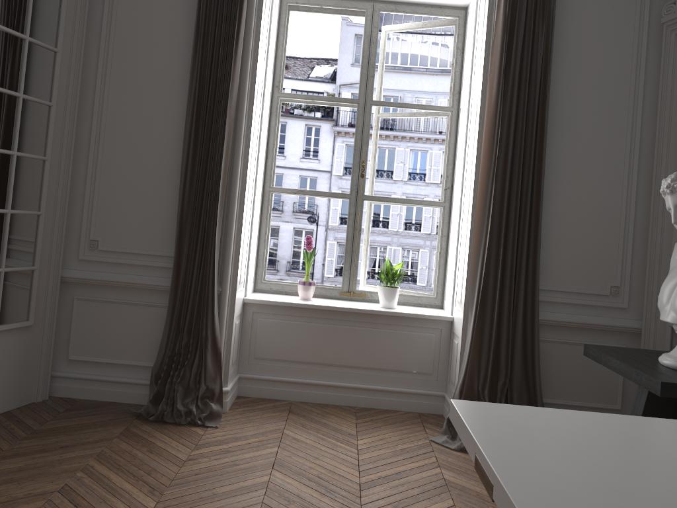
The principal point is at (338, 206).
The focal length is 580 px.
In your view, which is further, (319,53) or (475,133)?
(319,53)

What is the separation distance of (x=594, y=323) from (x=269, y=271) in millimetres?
4330

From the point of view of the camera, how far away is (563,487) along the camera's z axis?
4.05 ft

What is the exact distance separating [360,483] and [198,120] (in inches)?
92.4

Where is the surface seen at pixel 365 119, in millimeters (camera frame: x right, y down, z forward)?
(211, -669, 4489)

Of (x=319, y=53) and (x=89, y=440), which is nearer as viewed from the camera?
(x=89, y=440)

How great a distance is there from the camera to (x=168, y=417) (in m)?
3.47

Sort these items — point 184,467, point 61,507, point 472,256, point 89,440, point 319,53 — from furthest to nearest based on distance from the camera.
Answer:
point 319,53 > point 472,256 > point 89,440 > point 184,467 > point 61,507

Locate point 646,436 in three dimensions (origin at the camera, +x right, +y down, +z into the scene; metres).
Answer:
(0.85, 0.64, 1.62)

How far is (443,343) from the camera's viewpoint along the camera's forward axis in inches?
162

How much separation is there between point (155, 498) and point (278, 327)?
168 centimetres

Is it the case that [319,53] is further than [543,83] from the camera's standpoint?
Yes

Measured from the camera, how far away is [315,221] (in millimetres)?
7340

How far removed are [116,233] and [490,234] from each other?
2.42 meters

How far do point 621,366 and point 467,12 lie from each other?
290 cm

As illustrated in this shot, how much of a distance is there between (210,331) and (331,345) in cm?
90

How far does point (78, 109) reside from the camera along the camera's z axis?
3.85 meters

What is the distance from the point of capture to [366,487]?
2.84 m

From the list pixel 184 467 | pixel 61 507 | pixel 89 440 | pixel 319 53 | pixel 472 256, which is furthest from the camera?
pixel 319 53

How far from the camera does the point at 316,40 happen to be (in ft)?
24.3

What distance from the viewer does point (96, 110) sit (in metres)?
3.84

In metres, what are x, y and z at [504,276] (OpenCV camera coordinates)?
(1.04, 0.44, 3.68)

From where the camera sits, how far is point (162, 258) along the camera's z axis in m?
3.82
